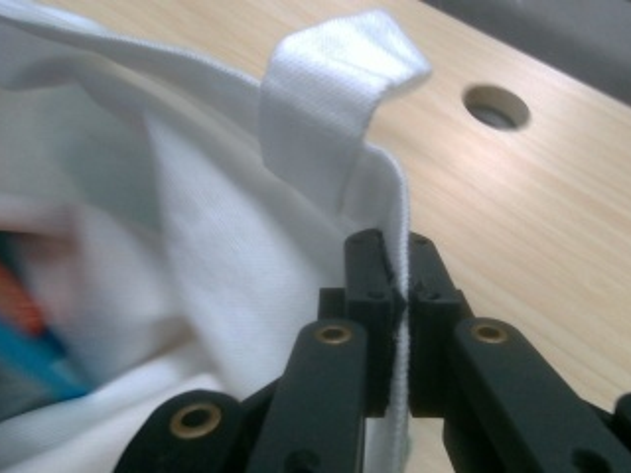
Tell me if pixel (237,375) is farther away than pixel (549,75). Answer yes or no. no
How much more remote from the camera is pixel (574,135) than pixel (204,253) (cm)? Just the number. 11.7
what's the real distance pixel (434,432) to pixel (574,135)
Report lengths in cm. Just the number. 23.2
What's the front-to-back distance from pixel (391,403) to pixel (434,432), relative to the camera (cm)? Just the number. 9.7
Estimate depth: pixel (539,42). Report lengths in cm. Just the number. 168.1
